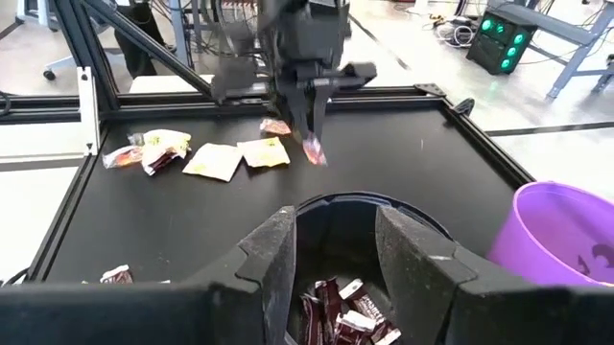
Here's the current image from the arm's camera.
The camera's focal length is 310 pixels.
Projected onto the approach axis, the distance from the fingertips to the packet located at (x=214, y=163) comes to 16 inches.
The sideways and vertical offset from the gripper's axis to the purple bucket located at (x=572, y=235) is 13 inches right and 6 inches down.
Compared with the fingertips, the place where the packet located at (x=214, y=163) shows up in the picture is higher.
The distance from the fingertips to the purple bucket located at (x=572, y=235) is 17 inches.
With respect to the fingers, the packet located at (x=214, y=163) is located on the left.
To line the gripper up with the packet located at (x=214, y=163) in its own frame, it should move 6 inches left and 5 inches down.
